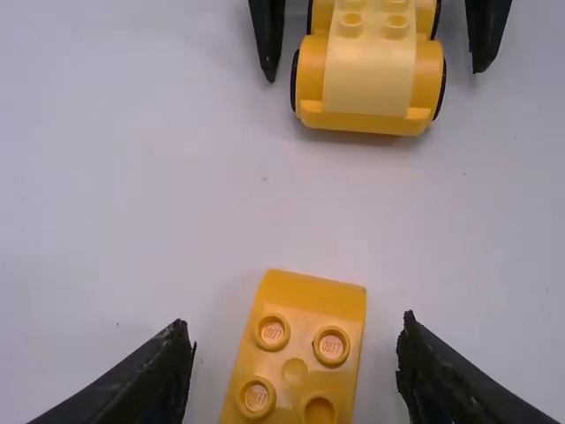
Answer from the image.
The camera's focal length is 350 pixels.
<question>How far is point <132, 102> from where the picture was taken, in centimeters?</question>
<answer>17.2 centimeters</answer>
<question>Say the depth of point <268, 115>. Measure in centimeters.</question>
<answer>16.2 centimeters</answer>
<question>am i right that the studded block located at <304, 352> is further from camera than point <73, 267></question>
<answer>no</answer>
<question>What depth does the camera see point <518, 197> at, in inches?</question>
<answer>5.2 inches</answer>
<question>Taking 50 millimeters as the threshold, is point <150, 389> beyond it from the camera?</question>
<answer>yes</answer>
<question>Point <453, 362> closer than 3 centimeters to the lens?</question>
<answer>no</answer>
